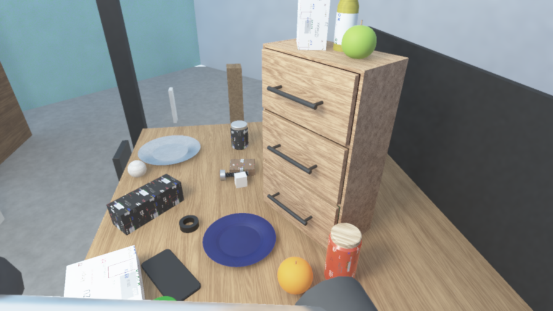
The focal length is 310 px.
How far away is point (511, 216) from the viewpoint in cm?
71.6

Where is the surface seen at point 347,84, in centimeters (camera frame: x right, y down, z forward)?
(13.2, -13.3, 58.6)

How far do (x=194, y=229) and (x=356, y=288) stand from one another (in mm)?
610

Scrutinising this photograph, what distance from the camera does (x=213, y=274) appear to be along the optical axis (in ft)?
2.46

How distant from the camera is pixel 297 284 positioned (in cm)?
66.9

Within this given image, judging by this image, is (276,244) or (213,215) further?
(213,215)

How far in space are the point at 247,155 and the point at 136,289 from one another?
2.203 ft

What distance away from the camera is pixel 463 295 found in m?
0.71

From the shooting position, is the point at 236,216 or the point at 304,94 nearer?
the point at 304,94

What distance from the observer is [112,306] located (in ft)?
0.84

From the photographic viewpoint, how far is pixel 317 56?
65.0cm

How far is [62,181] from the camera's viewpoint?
7.586 ft

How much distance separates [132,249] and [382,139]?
0.64 meters

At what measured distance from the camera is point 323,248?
82.4cm

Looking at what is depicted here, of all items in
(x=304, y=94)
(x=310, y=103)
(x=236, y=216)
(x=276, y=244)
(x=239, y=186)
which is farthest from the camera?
(x=239, y=186)

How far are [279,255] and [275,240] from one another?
42mm

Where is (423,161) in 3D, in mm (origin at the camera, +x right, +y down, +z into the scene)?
(483, 21, 1026)

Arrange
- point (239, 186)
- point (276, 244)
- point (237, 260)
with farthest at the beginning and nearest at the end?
point (239, 186), point (276, 244), point (237, 260)

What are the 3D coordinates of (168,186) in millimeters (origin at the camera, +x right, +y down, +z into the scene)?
(-320, 93, 929)

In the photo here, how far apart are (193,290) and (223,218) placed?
231 mm

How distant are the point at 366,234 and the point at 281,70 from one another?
504mm

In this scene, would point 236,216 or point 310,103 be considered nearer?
point 310,103

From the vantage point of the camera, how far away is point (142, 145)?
1.25m
